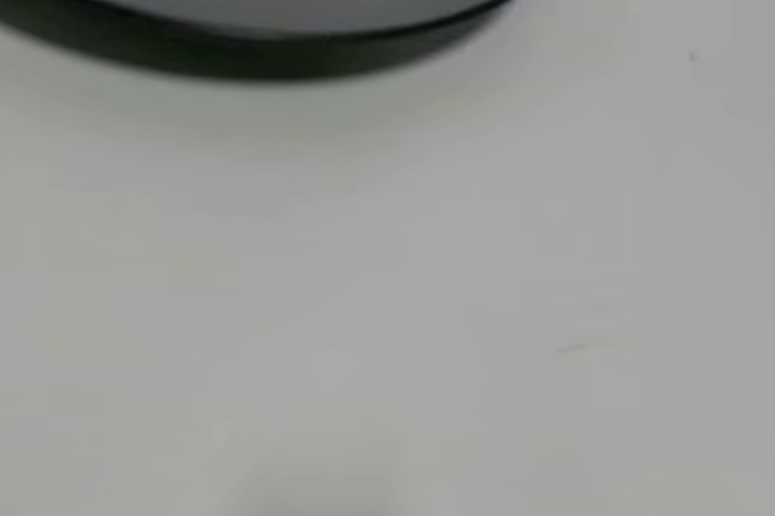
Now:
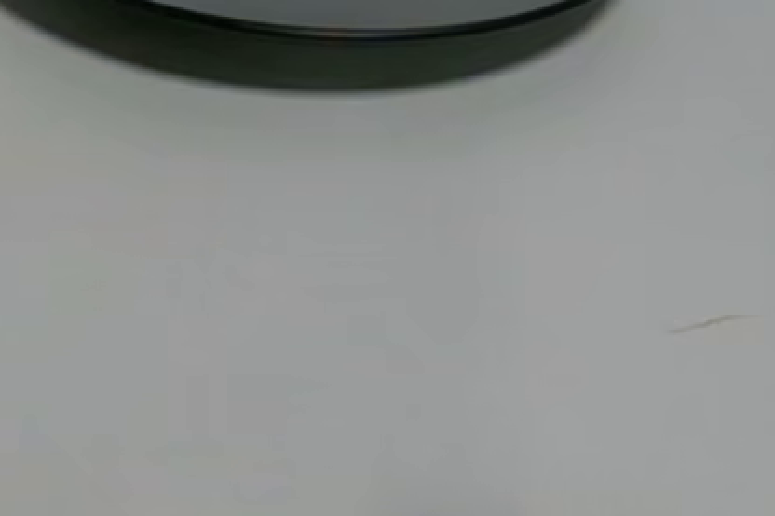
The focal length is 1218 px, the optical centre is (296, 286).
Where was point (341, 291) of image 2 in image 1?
[232, 299]
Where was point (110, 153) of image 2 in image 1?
[10, 137]
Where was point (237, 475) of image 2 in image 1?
[122, 488]
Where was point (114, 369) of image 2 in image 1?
[6, 373]
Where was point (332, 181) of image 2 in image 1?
[229, 180]
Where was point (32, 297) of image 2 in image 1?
out of view
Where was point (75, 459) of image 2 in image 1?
out of view
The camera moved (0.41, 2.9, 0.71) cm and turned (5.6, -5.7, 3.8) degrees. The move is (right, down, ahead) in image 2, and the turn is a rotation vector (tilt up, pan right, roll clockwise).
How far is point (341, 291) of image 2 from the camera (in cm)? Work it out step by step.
In image 1: (232, 299)
Lens distortion: small
With the camera's turn undone = (232, 299) rotated by (-5.6, 5.7, -3.8) degrees = (358, 419)
Shift in y = 419 − 291 = 128 px
Pixels from centre = 419 − 286 = 133 px
Depth = (focal length × move down − pixels from centre × move ahead) ÷ shift = (1218 × 2.9 − 133 × 0.71) ÷ 128 = (3532.2 − 94.43) ÷ 128 = 3437.77 ÷ 128 = 26.9 cm
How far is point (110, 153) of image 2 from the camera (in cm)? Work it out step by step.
In image 1: (10, 137)
Lens distortion: small
With the camera's turn undone = (10, 137) rotated by (-5.6, 5.7, -3.8) degrees = (132, 273)
Shift in y = 273 − 153 = 120 px
Pixels from centre = 273 − 286 = -13 px
Depth = (focal length × move down − pixels from centre × move ahead) ÷ shift = (1218 × 2.9 − (-13) × 0.71) ÷ 120 = (3532.2 − (-9.23)) ÷ 120 = 3541.43 ÷ 120 = 29.5 cm
